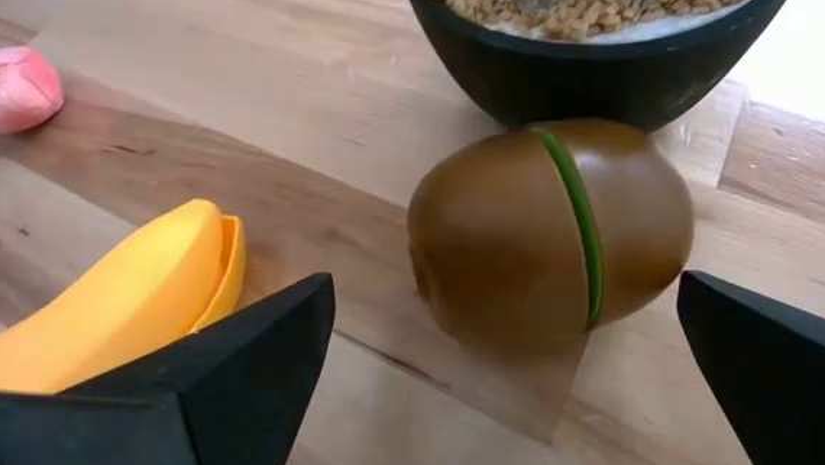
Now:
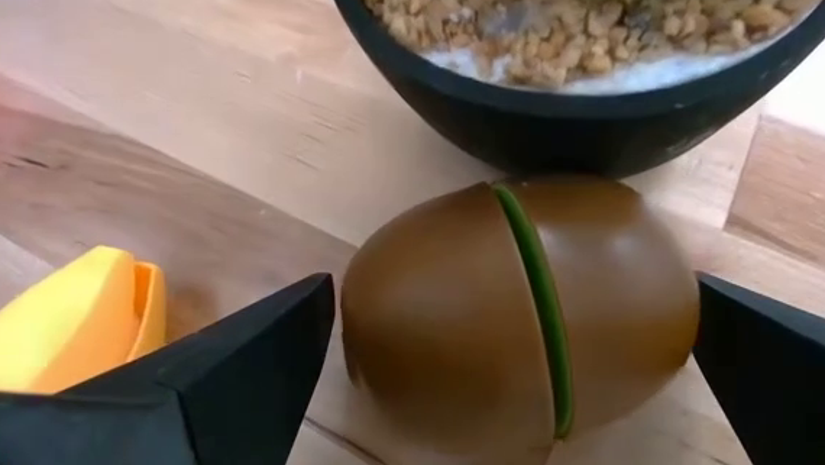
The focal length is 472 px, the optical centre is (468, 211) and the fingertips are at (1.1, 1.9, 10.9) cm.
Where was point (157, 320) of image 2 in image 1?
[239, 267]
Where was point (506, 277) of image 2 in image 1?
[549, 191]
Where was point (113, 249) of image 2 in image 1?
[205, 202]
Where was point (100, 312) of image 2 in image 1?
[196, 251]
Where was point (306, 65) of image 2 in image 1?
[356, 67]
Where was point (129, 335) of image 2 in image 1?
[215, 279]
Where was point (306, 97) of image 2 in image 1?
[356, 92]
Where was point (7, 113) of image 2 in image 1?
[103, 111]
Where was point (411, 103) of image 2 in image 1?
[458, 75]
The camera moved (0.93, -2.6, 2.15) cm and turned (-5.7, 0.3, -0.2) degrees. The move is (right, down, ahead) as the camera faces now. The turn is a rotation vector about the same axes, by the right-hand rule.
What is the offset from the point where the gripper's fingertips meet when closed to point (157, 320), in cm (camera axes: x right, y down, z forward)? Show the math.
Match in image 1: (239, 267)
Lens distortion: small
Corrected for the turn = (239, 267) rotated by (5.7, -0.3, 0.2) degrees = (237, 219)
Disparity in y = 219 − 320 = -101 px
Pixels from centre = 219 − 211 = 8 px
Depth = (focal length × move down − pixels from centre × move ahead) ÷ disparity = (472 × (-2.6) − 8 × 2.15) ÷ (-101) = (-1227.2 − 17.2) ÷ (-101) = -1244.4 ÷ (-101) = 12.3 cm
Right of the camera = (x − centre x) × depth ÷ focal length = (157 − 468) × 12.3 ÷ 472 = -8.1 cm
Down from the camera = (y − centre y) × depth ÷ focal length = (320 − 211) × 12.3 ÷ 472 = 2.8 cm
From the fingertips = (right, down, depth) − fingertips = (-8.1, 2.8, 12.3) − (1.1, 1.9, 10.9) = (-9.2, 0.9, 1.4) cm
Between the fingers? no
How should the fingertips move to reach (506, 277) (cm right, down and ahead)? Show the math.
Match in image 1: (549, 191)
Lens distortion: small
Corrected for the turn = (549, 191) rotated by (5.7, -0.3, 0.2) degrees = (547, 144)
Disparity in y = 144 − 277 = -133 px
Pixels from centre = 144 − 211 = -67 px
Depth = (focal length × move down − pixels from centre × move ahead) ÷ disparity = (472 × (-2.6) − (-67) × 2.15) ÷ (-133) = (-1227.2 − (-144.05)) ÷ (-133) = -1083.15 ÷ (-133) = 8.1 cm
Right of the camera = (x − centre x) × depth ÷ focal length = (506 − 468) × 8.1 ÷ 472 = 0.7 cm
Down from the camera = (y − centre y) × depth ÷ focal length = (277 − 211) × 8.1 ÷ 472 = 1.1 cm
From the fingertips = (right, down, depth) − fingertips = (0.7, 1.1, 8.1) − (1.1, 1.9, 10.9) = (-0.4, -0.8, -2.8) cm
Between the fingers? maybe
